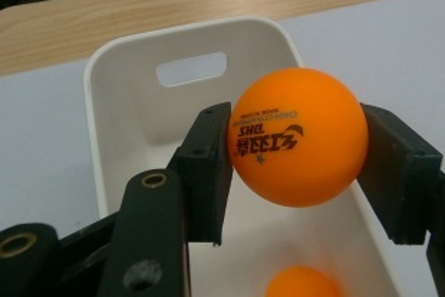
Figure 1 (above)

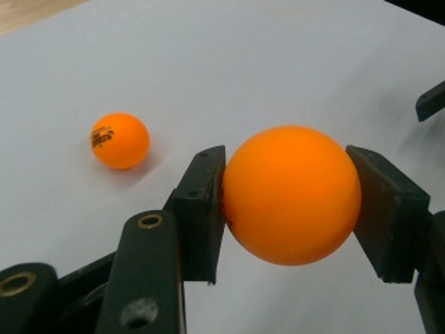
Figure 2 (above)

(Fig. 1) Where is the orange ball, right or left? right
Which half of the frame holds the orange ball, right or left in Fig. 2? left
